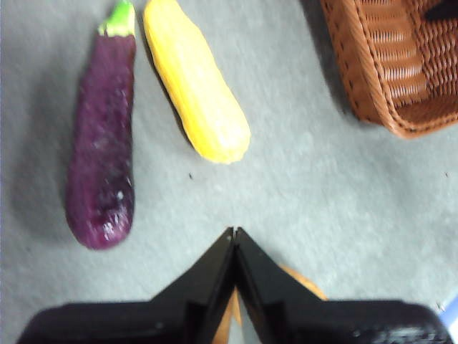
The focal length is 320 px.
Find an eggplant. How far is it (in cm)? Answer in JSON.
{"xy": [101, 143], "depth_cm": 20.5}
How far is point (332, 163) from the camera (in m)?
0.330
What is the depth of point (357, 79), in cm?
33.3
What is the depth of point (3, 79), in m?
0.214
